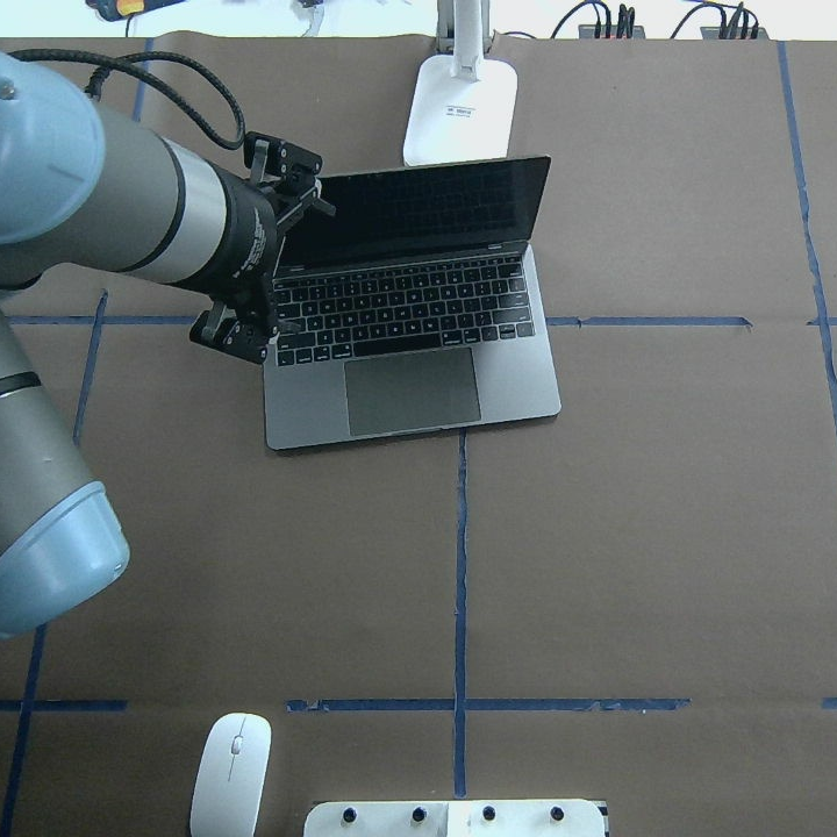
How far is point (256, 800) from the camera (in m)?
0.712
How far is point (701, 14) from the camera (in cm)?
118.5
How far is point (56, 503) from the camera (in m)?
0.401
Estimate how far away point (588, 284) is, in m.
0.916
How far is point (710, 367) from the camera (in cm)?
88.5
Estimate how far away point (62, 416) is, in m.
0.393
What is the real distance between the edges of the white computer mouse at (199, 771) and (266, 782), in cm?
5.8
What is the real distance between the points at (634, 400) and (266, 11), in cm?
82.6
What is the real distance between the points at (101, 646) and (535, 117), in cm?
75.9
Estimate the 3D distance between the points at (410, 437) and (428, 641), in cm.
20.7
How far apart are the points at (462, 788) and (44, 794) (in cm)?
37.4
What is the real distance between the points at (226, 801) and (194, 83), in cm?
58.7
